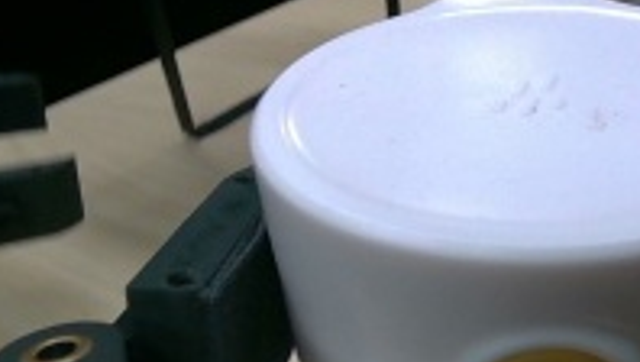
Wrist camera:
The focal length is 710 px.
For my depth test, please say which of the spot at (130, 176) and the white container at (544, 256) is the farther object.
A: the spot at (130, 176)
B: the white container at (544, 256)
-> A
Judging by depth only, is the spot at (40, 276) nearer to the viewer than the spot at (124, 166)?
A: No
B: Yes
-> B
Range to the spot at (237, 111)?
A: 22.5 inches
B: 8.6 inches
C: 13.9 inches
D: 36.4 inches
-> C
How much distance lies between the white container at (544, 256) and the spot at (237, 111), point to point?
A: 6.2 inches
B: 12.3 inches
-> B
